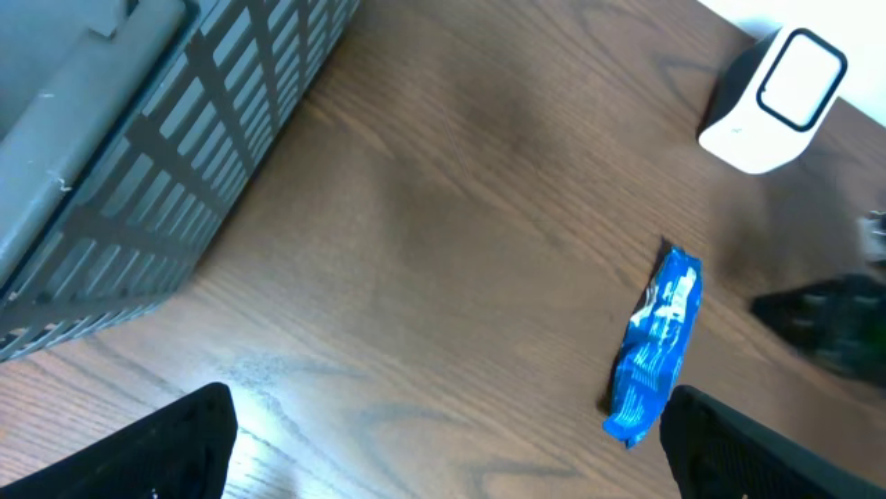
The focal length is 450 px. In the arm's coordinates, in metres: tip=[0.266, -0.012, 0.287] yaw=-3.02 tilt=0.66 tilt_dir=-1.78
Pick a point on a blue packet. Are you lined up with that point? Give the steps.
Blue packet: pixel (659, 326)
Going straight down, the gripper lands at: (355, 342)
Error right in the picture ≈ 0.294 m
Error up in the picture ≈ 0.017 m
Picture right, in the arm's axes = (cos(yaw), sin(yaw)) = (cos(-3.02), sin(-3.02)) = (-0.993, -0.121)
Picture up, in the arm's axes = (-sin(yaw), cos(yaw)) = (0.121, -0.993)
Move = error right × picture right + error up × picture up = 0.294 × (-0.993, -0.121) + 0.017 × (0.121, -0.993) = (-0.290, -0.052) m
Target = tip + move = (0.266, -0.012) + (-0.290, -0.052) = (-0.024, -0.064) m
Length of the move = √((-0.290)² + (-0.052)²) = 0.295 m
Lined up (within 0.02 m)? 0.295 ≥ 0.02, so no
